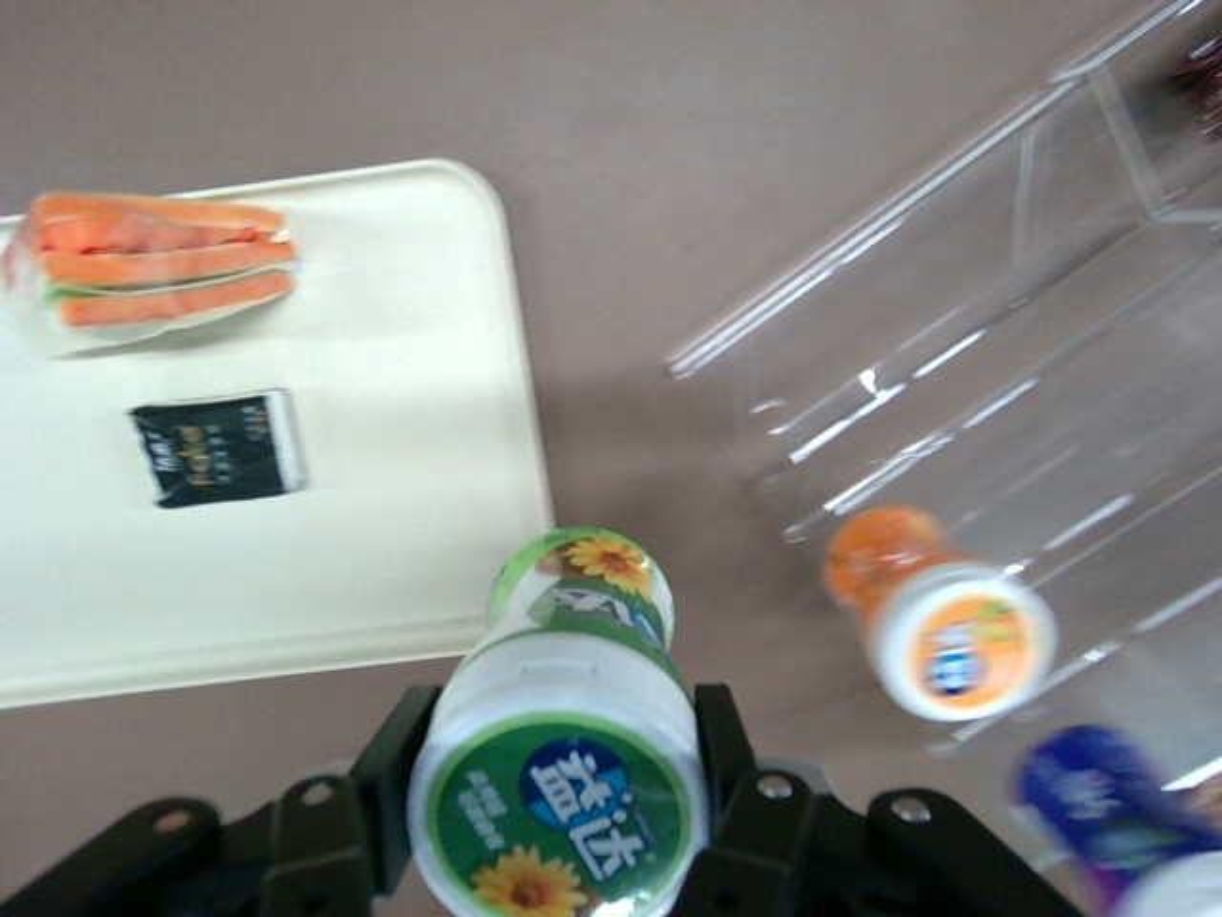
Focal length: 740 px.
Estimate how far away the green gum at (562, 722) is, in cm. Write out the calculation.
Physical span ≈ 4.7 cm
Edges: (430, 722), (695, 722)
Span in the image = 695 - 430 = 265 px
Distance from the camera = focal length × physical span / span in the image = 740 × 4.7 / 265 = 13.1 cm
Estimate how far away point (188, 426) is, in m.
0.370
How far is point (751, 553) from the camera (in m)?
0.422
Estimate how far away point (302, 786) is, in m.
0.105
